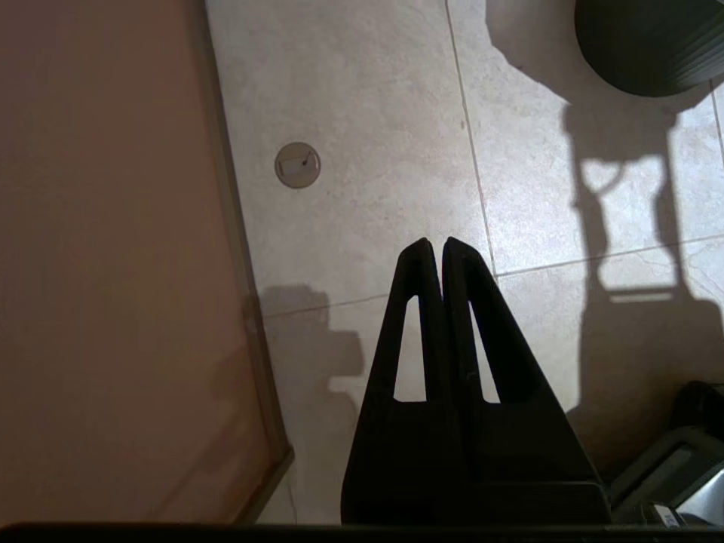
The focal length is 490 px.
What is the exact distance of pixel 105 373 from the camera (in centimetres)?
33.2

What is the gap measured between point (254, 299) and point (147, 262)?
8.90 inches

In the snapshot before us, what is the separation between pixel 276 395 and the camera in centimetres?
62.6

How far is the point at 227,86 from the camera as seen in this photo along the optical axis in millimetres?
636

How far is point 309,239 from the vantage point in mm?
627

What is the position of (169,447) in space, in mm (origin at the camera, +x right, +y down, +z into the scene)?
(-154, 140, 390)

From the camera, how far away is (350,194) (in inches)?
24.51

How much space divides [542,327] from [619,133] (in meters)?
0.261

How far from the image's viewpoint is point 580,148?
598 millimetres

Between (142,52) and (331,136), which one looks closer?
(142,52)

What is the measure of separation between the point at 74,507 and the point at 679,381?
0.638 metres

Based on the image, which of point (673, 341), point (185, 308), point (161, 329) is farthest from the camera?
point (673, 341)

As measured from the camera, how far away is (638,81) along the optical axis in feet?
1.850

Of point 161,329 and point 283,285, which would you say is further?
point 283,285

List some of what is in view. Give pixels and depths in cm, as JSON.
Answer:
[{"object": "bin", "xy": [657, 52], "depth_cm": 50.7}]

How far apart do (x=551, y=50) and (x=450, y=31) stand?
129 mm

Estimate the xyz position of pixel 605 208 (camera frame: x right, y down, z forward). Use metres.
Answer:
(0.303, -0.078, 0.595)

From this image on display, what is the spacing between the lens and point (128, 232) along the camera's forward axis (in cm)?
38.4
